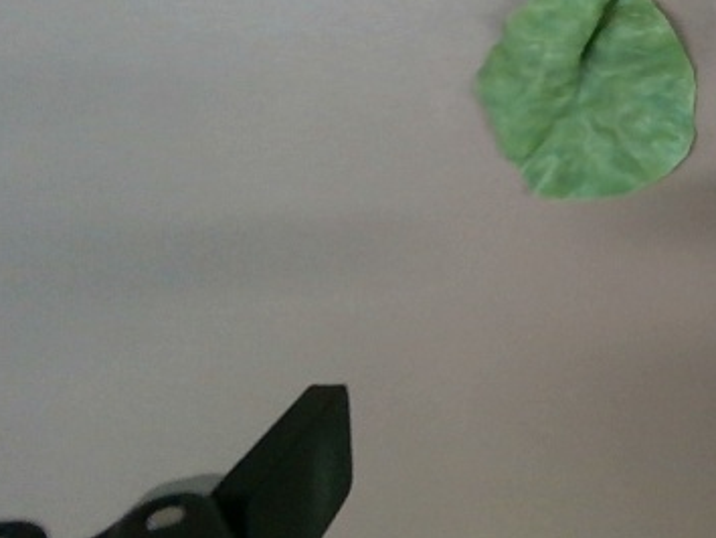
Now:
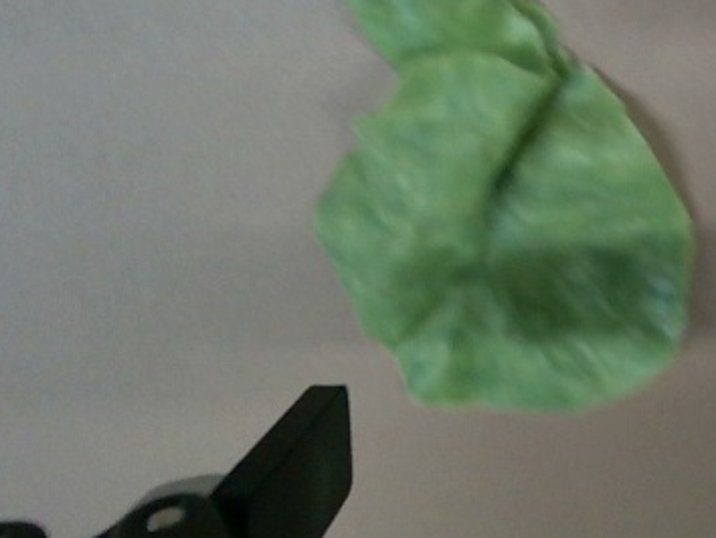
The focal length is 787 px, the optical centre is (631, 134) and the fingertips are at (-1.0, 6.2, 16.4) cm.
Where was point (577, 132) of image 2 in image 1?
[629, 19]
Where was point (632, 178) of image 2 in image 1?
[661, 44]
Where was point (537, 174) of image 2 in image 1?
[607, 46]
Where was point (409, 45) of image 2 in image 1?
out of view
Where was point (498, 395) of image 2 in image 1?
[584, 189]
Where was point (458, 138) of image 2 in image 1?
[567, 21]
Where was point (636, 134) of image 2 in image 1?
[662, 18]
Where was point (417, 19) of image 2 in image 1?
out of view
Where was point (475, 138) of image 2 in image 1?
[576, 21]
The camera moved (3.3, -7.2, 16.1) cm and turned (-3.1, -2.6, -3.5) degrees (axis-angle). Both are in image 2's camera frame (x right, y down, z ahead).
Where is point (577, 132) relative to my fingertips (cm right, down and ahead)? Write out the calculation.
In image 1: (629, 19)
Lens distortion: small
Without the rotation = (629, 19) rotated by (3.1, 2.6, 3.5) degrees = (673, -24)
Shift in y = -24 - 132 = -156 px
Pixels from centre = -24 - 134 = -158 px
Depth = (focal length * move down - pixels from centre * move ahead) / shift = (787 * (-7.2) - (-158) * 16.1) / (-156) = (-5666.4 - (-2543.8)) / (-156) = -3122.6 / (-156) = 20.0 cm
Right of the camera = (x - centre x) * depth / focal length = (577 - 631) * 20.0 / 787 = -1.4 cm
Down from the camera = (y - centre y) * depth / focal length = (132 - 134) * 20.0 / 787 = -0.1 cm
Offset = (right, down, depth) - fingertips = (-1.4, -0.1, 20.0) - (-1.0, 6.2, 16.4) = (-0.4, -6.3, 3.6) cm
Between the fingers? no
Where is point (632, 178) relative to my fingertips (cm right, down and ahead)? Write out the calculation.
In image 1: (661, 44)
Lens distortion: small
Without the rotation = (661, 44) rotated by (3.1, 2.6, 3.5) degrees = (704, 3)
Shift in y = 3 - 178 = -175 px
Pixels from centre = 3 - 134 = -131 px
Depth = (focal length * move down - pixels from centre * move ahead) / shift = (787 * (-7.2) - (-131) * 16.1) / (-175) = (-5666.4 - (-2109.1)) / (-175) = -3557.3 / (-175) = 20.3 cm
Right of the camera = (x - centre x) * depth / focal length = (632 - 631) * 20.3 / 787 = 0.0 cm
Down from the camera = (y - centre y) * depth / focal length = (178 - 134) * 20.3 / 787 = 1.1 cm
Offset = (right, down, depth) - fingertips = (0.0, 1.1, 20.3) - (-1.0, 6.2, 16.4) = (1.0, -5.1, 3.9) cm
Between the fingers? no
